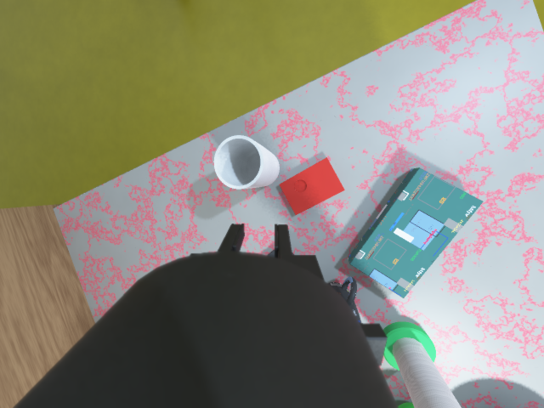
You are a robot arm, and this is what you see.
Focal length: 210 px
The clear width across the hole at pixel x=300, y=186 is 25 millimetres.
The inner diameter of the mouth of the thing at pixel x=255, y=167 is 70 millimetres.
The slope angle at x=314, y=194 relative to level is 0 deg.
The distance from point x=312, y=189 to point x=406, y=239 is 182 millimetres.
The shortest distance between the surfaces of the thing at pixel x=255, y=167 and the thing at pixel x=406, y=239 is 202 millimetres.
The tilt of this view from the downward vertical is 15 deg.
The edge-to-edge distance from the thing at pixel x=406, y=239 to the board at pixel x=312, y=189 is 77 millimetres.
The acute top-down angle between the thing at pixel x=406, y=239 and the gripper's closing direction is 60 deg.
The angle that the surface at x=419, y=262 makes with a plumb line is 90 deg.
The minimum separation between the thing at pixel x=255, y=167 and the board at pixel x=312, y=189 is 13 millimetres.
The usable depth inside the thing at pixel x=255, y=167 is 123 millimetres.
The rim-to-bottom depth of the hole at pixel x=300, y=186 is 4 millimetres.
